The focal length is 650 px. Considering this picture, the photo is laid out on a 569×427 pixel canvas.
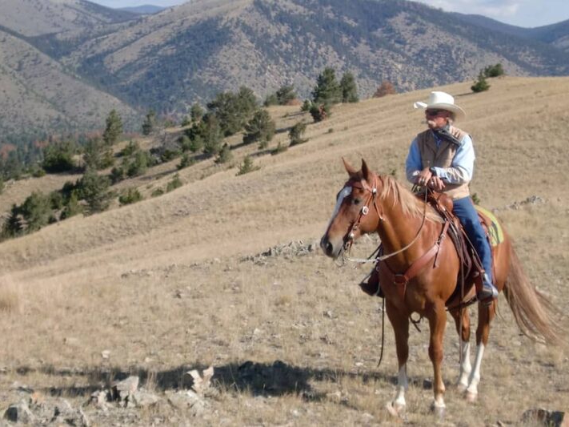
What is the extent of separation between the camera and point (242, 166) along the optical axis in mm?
40358

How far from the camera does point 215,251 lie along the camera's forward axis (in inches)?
783

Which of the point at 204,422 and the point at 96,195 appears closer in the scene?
the point at 204,422

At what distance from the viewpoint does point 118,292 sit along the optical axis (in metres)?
12.1

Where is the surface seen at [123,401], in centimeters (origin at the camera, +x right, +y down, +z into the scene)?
(-157, 183, 627)

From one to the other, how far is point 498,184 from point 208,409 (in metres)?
23.0

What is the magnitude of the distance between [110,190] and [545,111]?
33651 millimetres

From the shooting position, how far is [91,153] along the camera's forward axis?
64.3 meters

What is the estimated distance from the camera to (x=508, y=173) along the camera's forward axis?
28146 mm

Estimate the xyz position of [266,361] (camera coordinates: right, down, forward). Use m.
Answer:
(-0.22, 1.85, 8.05)

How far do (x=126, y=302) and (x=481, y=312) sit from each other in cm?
643

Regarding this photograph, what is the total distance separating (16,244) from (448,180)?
28.4 m

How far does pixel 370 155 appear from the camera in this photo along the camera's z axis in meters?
34.2

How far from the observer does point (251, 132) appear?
57.0m

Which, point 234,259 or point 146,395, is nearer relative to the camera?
point 146,395

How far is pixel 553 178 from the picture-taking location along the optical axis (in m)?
26.6

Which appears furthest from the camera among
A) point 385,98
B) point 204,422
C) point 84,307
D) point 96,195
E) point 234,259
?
point 385,98

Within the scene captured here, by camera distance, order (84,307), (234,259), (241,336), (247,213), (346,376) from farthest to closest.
1. (247,213)
2. (234,259)
3. (84,307)
4. (241,336)
5. (346,376)

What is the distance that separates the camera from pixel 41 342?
30.3 ft

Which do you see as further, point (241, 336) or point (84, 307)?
point (84, 307)

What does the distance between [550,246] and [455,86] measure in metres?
52.2

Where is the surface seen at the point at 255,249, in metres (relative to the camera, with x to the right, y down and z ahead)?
(-0.79, 0.99, 17.73)

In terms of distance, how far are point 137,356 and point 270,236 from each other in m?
14.1
